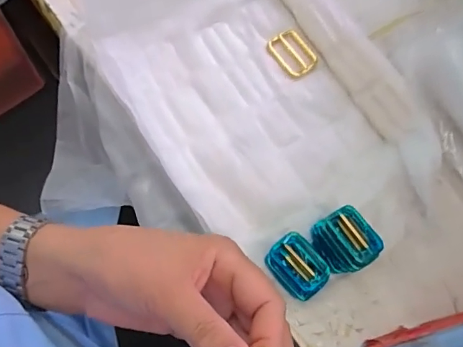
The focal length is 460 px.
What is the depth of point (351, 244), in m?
0.344
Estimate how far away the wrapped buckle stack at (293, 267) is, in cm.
36.2
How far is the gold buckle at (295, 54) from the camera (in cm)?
41.9
